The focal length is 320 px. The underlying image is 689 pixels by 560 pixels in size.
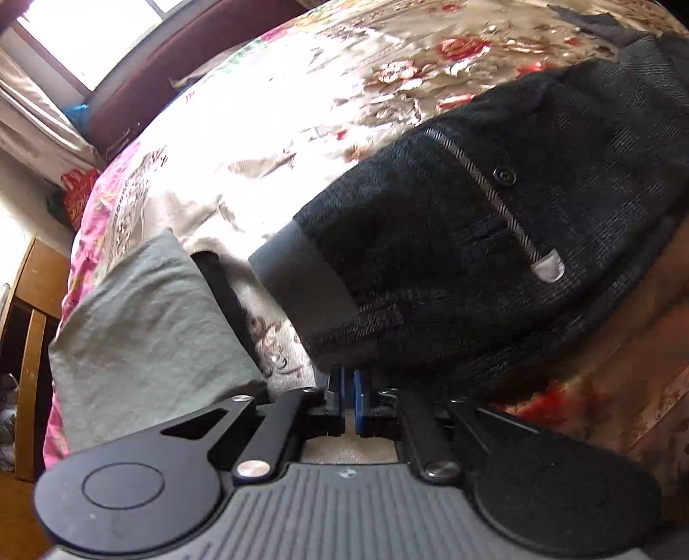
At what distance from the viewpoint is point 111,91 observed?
1.348 metres

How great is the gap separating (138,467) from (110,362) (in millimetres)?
221

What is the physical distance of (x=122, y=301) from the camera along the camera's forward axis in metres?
0.236

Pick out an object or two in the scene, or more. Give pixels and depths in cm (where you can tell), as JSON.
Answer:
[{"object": "wooden chair", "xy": [30, 345]}, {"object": "dark red headboard", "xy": [181, 73], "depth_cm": 143.2}, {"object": "folded grey cloth", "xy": [142, 319], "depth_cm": 22.5}, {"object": "dark grey checked pants", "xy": [495, 241]}, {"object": "floral bedspread", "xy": [267, 129], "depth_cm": 39.5}, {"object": "black strap", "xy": [224, 293], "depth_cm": 26.6}]

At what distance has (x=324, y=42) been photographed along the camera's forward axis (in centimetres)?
52.9

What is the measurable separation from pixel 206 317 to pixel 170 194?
30.6 centimetres

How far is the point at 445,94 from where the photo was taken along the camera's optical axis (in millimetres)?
285

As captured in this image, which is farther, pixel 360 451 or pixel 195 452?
pixel 360 451

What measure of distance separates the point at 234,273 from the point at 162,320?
0.291ft

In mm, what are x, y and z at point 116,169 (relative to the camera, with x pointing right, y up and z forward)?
(-810, 453, 848)

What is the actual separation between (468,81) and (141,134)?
3.945 feet

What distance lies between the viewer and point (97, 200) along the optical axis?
74.3 centimetres

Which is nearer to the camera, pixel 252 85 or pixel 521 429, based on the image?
pixel 521 429

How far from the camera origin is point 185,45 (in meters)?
1.330

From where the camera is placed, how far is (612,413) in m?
0.124

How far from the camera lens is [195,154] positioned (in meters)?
0.461

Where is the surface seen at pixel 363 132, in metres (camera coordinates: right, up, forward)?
(0.016, 0.169, 0.298)

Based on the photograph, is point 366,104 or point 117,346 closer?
point 117,346
